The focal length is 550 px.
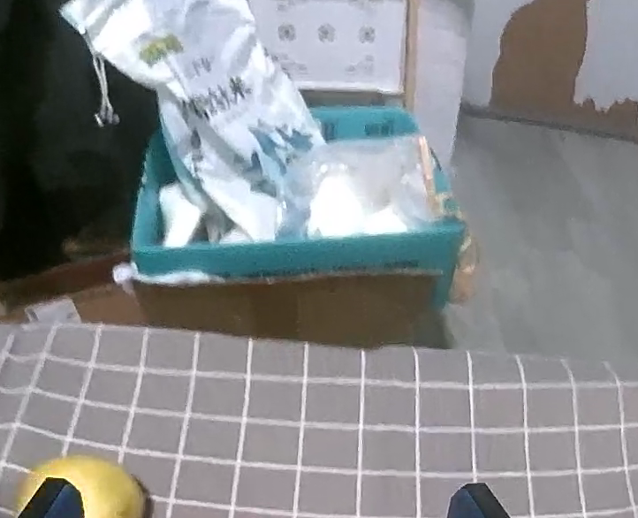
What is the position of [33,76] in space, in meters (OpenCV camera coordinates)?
(-0.346, -0.243, 0.590)

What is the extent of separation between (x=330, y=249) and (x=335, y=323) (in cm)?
10.7

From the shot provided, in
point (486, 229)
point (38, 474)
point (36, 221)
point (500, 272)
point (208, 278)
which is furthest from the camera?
point (486, 229)

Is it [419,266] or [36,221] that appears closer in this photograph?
[419,266]

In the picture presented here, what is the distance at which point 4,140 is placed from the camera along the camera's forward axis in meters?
0.596

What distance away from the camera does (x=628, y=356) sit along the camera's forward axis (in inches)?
35.67

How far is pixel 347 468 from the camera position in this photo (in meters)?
0.339

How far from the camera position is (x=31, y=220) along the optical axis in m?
0.818

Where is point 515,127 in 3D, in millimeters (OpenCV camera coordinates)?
(613, -423, 1598)

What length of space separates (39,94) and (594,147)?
1547 mm

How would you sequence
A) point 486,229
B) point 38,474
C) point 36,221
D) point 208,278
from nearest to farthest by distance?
point 38,474 → point 208,278 → point 36,221 → point 486,229

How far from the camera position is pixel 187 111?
1.796 feet

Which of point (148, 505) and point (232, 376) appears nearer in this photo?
point (148, 505)

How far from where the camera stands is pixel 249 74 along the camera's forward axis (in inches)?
25.01

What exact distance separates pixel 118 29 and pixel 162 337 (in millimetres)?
316

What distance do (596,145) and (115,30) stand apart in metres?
1.533

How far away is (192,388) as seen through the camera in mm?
373

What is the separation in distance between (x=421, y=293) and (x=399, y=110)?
10.86 inches

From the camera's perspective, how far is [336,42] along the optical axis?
0.714m

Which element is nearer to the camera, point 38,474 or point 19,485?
point 38,474

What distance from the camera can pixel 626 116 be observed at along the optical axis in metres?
1.593

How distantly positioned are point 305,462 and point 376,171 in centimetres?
33.1

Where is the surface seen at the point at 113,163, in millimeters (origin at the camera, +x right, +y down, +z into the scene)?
(-253, -126, 646)
